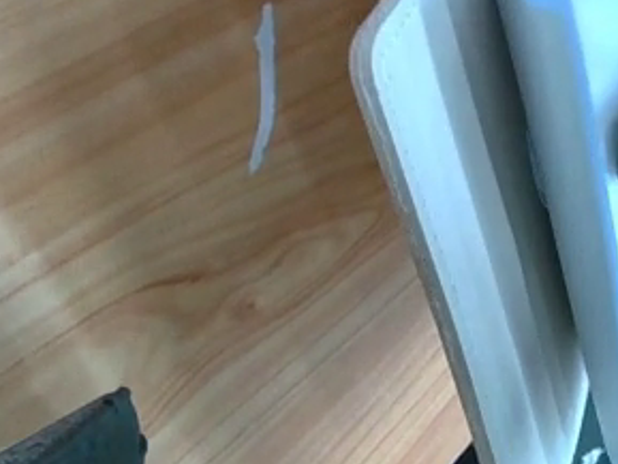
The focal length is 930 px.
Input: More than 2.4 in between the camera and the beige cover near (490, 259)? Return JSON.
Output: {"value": true}
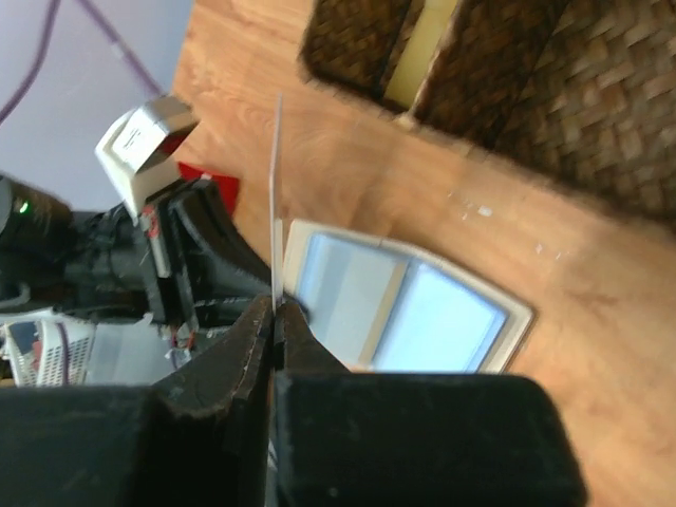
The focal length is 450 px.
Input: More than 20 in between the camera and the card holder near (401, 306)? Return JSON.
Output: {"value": false}
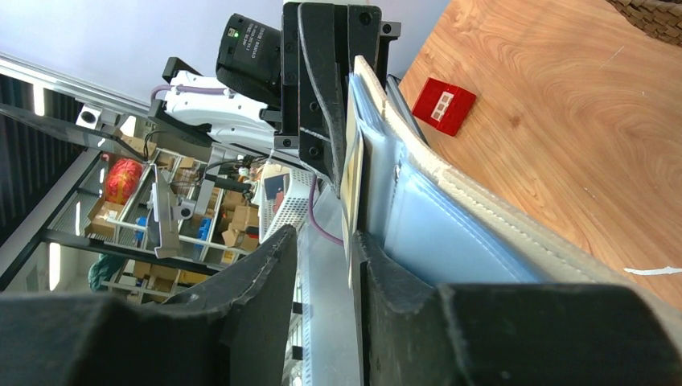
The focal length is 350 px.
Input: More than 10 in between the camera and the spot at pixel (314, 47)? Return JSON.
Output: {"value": false}
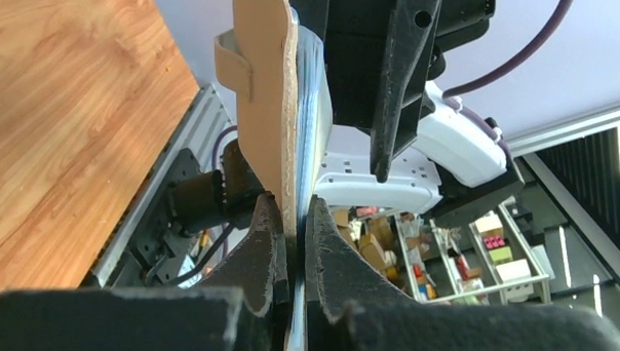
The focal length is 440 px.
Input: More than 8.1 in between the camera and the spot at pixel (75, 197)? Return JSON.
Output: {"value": true}
